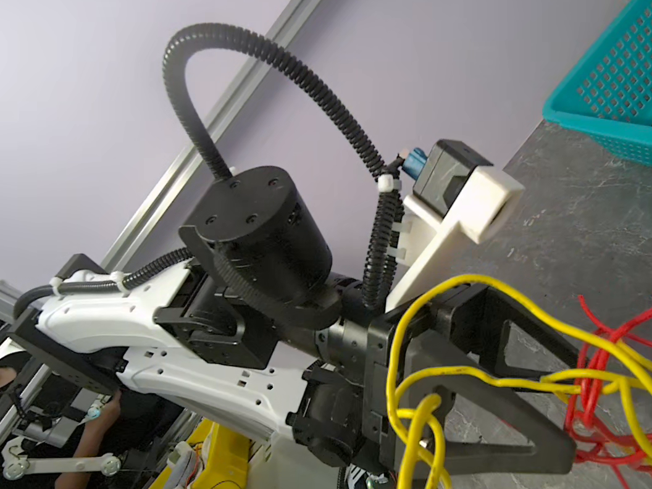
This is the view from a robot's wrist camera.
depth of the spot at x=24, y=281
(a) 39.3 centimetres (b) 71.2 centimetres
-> b
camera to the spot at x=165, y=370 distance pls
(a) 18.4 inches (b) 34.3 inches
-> a
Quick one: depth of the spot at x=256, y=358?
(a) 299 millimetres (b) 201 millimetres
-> a
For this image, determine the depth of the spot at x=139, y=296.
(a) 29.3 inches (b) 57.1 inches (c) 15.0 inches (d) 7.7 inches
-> c
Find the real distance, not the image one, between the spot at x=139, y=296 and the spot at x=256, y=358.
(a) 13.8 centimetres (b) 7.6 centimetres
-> a
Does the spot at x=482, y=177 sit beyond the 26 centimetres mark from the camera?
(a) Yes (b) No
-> b
